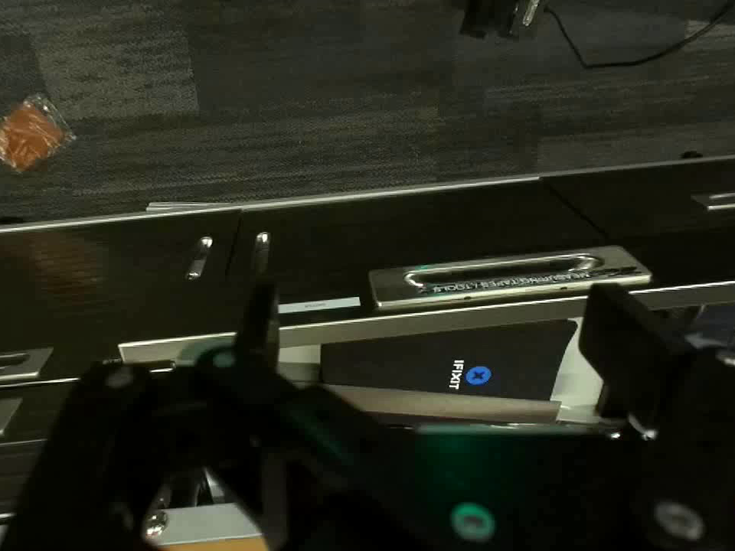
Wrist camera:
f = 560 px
Query: What's the z-distance of the surface at x=186, y=79 from the camera? Measure in feet.
Result: ~4.1 feet.
Query: How far from the camera would you say the surface at x=175, y=418 is? Measure in feet.
Result: ~0.4 feet.
Query: At what distance from the camera does the surface at x=259, y=57 appear? Measure in feet.
Result: ~4.1 feet.
Query: Compare the depth of the surface at x=55, y=207 and the surface at x=619, y=278. Which is farther?
Result: The surface at x=55, y=207.
